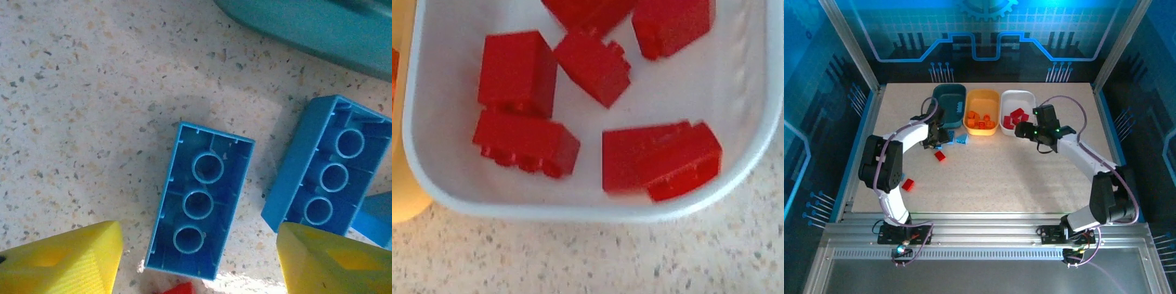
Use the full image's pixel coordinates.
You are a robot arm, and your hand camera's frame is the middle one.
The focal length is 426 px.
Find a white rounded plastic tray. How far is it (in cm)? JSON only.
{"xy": [455, 10], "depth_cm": 23.0}
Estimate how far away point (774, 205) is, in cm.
20.0
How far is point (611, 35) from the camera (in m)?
0.240
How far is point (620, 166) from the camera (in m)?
0.210
